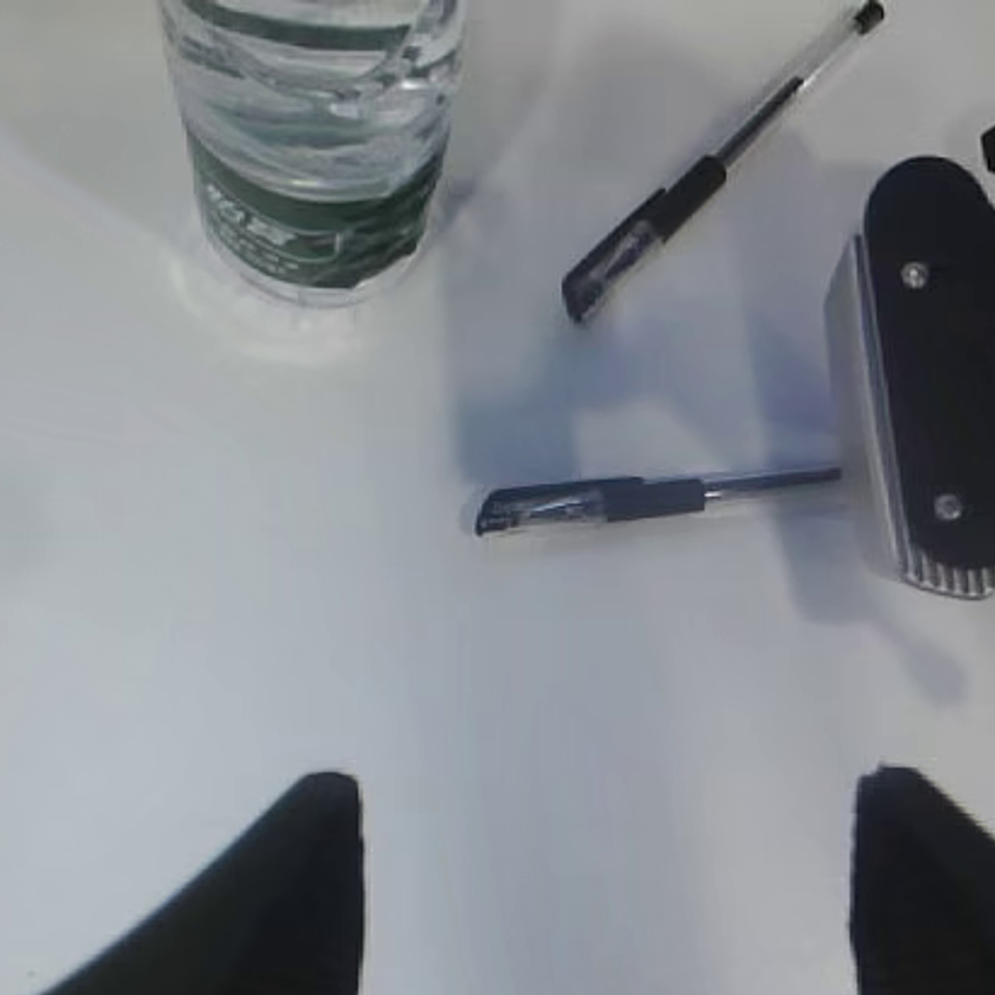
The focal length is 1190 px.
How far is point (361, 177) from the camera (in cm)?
25.5
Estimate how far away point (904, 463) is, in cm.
23.1
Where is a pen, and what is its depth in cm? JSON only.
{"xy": [671, 206], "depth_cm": 36.2}
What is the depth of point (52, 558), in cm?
31.1
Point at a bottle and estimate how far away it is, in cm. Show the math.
Position in the image: (315, 102)
Opposite edges: (192, 152), (444, 152)
Apparent span = 444 - 192 = 252 px
Actual span ~ 5.4 cm
Depth = focal length * actual span / apparent span = 1190 * 5.4 / 252 = 25.5 cm
